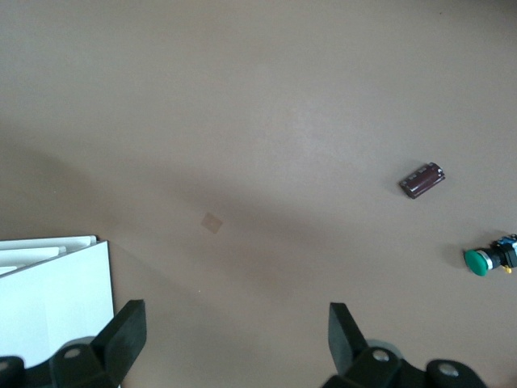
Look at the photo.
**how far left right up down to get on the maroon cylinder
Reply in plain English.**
To center the maroon cylinder on the tool axis, the gripper moves 24.1 cm to the right and 5.0 cm up.

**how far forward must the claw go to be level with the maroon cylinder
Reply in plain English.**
Along the gripper's pointing direction, the maroon cylinder lies ahead of the fingertips by 27.5 cm.

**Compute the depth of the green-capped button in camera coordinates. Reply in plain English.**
The green-capped button appears at a camera distance of 43.3 cm.

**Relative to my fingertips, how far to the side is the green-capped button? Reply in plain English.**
The off-center distance of the green-capped button from the gripper centerline is 33.2 cm to the right.

